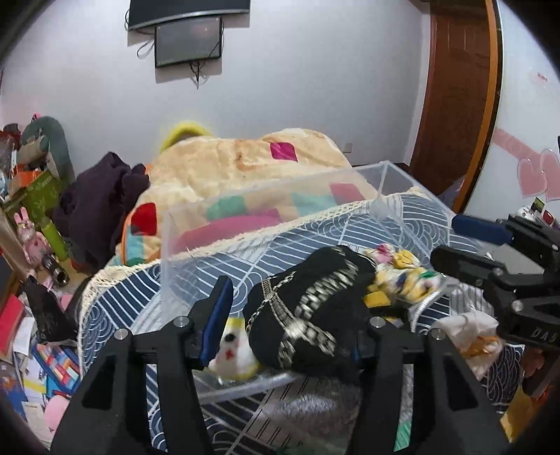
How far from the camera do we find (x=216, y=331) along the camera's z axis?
7.8 cm

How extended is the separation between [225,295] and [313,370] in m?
0.056

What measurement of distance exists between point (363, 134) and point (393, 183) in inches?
69.68

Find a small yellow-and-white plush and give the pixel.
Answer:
[233, 354]

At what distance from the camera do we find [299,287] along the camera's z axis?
4.26 inches

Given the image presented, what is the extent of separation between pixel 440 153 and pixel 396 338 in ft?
7.428

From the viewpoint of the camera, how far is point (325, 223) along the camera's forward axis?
0.873ft

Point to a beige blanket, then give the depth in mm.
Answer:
(245,161), 609 mm

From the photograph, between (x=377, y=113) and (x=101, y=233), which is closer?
(x=101, y=233)

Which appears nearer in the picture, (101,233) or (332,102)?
(101,233)

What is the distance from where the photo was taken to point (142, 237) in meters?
0.440

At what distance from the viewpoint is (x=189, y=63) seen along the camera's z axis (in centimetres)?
93.4

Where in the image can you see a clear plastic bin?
(277, 196)

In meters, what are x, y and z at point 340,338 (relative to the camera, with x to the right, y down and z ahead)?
(0.026, 0.048, 0.081)

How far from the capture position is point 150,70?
2.814ft

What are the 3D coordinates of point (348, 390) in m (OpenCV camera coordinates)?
(0.053, 0.128, 0.125)

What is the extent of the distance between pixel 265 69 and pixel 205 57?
0.405 metres

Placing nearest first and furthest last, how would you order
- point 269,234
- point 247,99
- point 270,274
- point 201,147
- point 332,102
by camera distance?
point 270,274, point 269,234, point 201,147, point 247,99, point 332,102

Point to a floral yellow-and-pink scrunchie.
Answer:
(399,270)

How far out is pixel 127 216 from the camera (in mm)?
464

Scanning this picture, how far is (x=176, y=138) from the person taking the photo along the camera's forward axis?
119.3 cm
